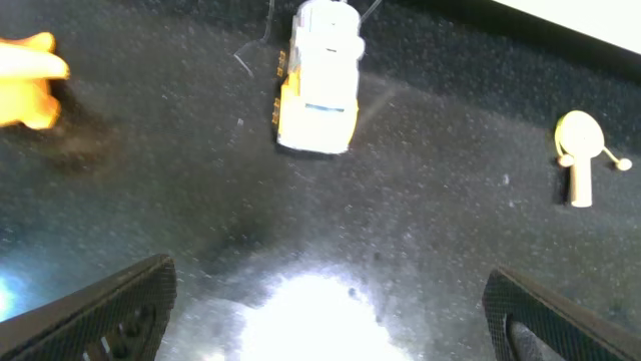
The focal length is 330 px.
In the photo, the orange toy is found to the left of the gripper.
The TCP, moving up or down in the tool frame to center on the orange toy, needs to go 5.1 cm up.
